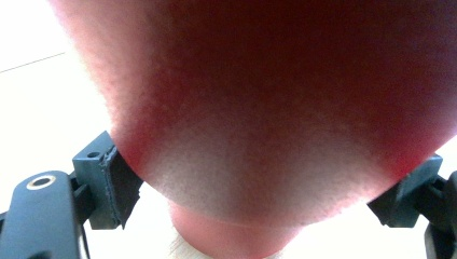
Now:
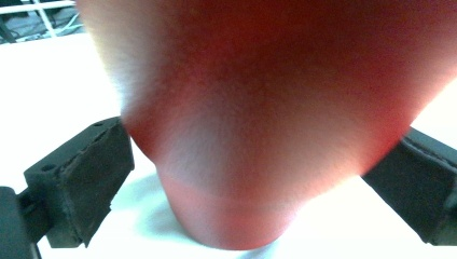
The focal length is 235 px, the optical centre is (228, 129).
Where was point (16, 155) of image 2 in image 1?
out of view
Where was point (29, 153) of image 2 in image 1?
out of view
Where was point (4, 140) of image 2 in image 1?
out of view
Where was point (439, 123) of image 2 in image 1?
out of view
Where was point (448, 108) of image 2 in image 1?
out of view
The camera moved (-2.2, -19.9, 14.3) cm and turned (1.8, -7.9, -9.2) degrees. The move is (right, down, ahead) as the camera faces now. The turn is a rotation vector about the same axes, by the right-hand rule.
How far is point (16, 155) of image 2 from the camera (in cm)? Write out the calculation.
Match in image 1: out of view, so can't triangulate
Depth ≈ 16.5 cm
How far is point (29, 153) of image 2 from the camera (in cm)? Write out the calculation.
Match in image 1: out of view, so can't triangulate
Depth ≈ 16.7 cm
